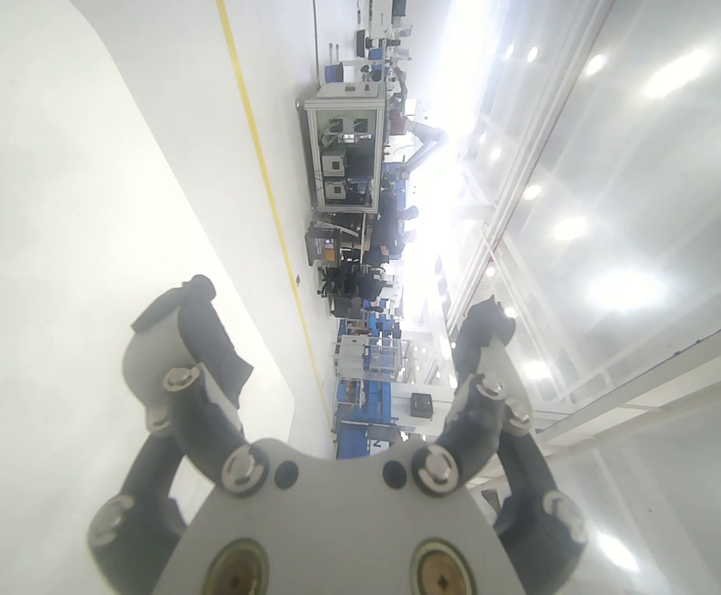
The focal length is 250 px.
(1) Which one is closer to the lens, the surface at (285, 82) or the surface at (542, 487), in this image?
Solution: The surface at (542, 487)
(2) quick q: the surface at (553, 22) under 3 metres from the cam? Return a boolean.
Solution: False
(3) What's the distance from my viewpoint to the surface at (409, 43)?
Solution: 5.49 metres
(4) How far away from the viewer does the surface at (460, 238) sit?
Solution: 6.34 metres
